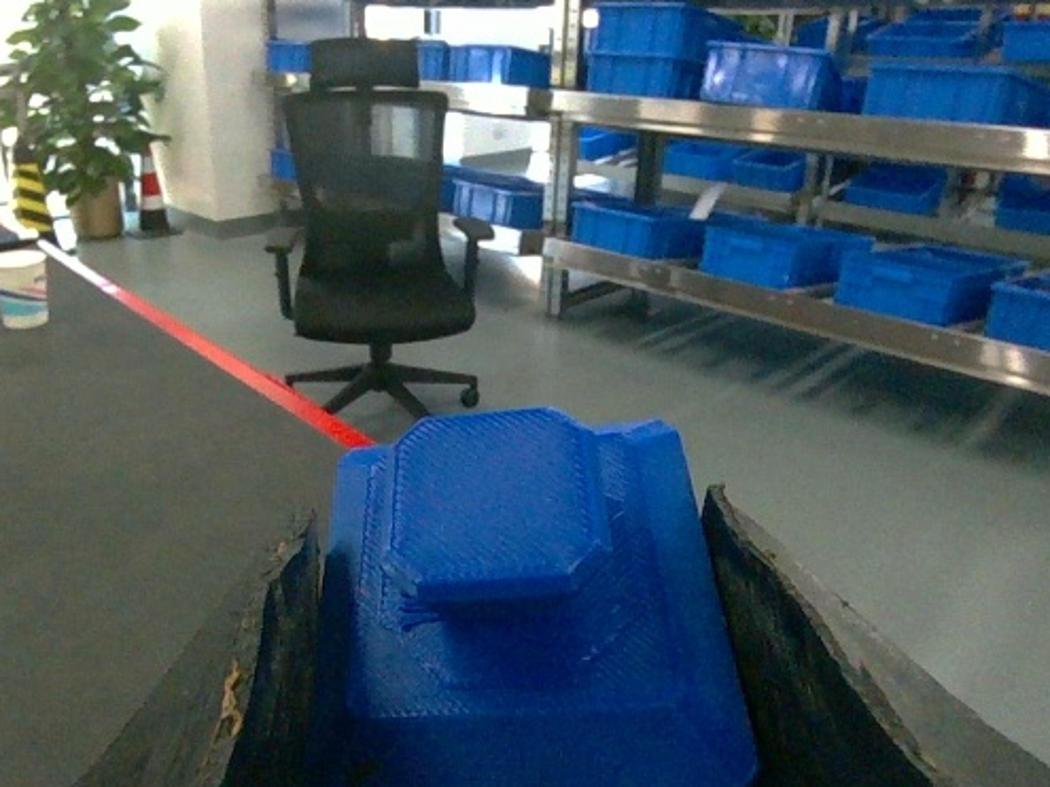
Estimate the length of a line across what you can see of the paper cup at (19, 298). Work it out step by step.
True size ≈ 10.2 cm
Edges: (13, 250), (23, 328)
Size in the image = √((23 - 13)² + (328 - 250)²) = 79 px
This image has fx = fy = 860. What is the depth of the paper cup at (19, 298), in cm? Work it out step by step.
Depth = focal length · true size / size in the image = 860 · 10.2 / 79 = 111.0 cm
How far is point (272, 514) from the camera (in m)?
0.698
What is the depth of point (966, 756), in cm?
6.3
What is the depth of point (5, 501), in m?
0.710
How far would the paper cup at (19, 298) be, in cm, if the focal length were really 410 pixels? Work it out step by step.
Depth = focal length · true size / size in the image = 410 · 10.2 / 79 = 52.9 cm
